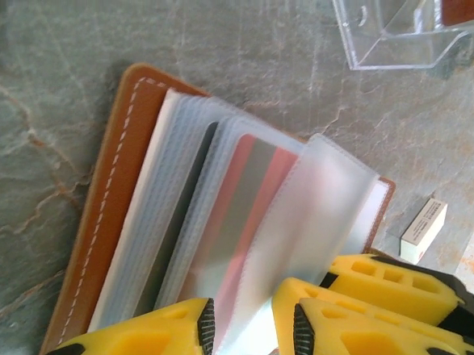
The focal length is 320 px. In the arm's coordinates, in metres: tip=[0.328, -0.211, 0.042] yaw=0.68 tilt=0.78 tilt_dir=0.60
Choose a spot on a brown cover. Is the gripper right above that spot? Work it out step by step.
Brown cover: pixel (144, 85)
Spot straight below the gripper: (218, 282)
Error right in the picture ≈ -0.008 m
Error up in the picture ≈ 0.063 m
Picture right, in the arm's axes = (cos(yaw), sin(yaw)) = (cos(0.68), sin(0.68)) = (0.778, 0.629)
Picture up, in the arm's axes = (-sin(yaw), cos(yaw)) = (-0.629, 0.778)
Move = error right × picture right + error up × picture up = -0.008 × (0.778, 0.629) + 0.063 × (-0.629, 0.778) = (-0.046, 0.044) m
Goal = tip + move = (0.328, -0.211) + (-0.046, 0.044) = (0.282, -0.167) m
Length of the move = √((-0.046)² + 0.044²) = 0.064 m
Lined up (within 0.02 m)? 0.064 ≥ 0.02, so no
